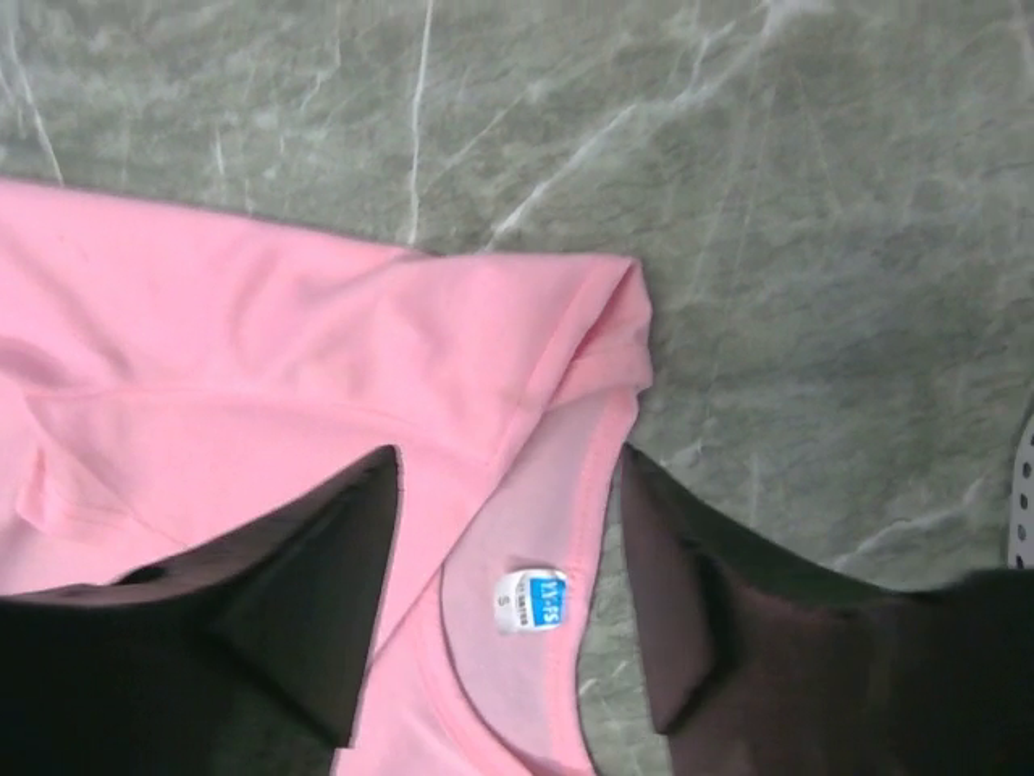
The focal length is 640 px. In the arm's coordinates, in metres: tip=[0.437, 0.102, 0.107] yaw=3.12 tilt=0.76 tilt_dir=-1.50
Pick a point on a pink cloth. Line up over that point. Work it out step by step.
Pink cloth: at (199, 362)
Where the gripper would land: (536, 410)
Error right in the image ≈ -0.133 m
Error up in the image ≈ 0.015 m
Image right, in the arm's axes = (cos(yaw), sin(yaw)) = (cos(3.12), sin(3.12)) = (-1.000, 0.022)
Image up, in the arm's axes = (-sin(yaw), cos(yaw)) = (-0.022, -1.000)
Move = error right × image right + error up × image up = -0.133 × (-1.000, 0.022) + 0.015 × (-0.022, -1.000) = (0.133, -0.018) m
Goal = tip + move = (0.437, 0.102) + (0.133, -0.018) = (0.570, 0.084) m
Distance to move = √(0.133² + (-0.018)²) = 0.134 m
Lined up before moving (within 0.02 m)? 0.134 ≥ 0.02, so no
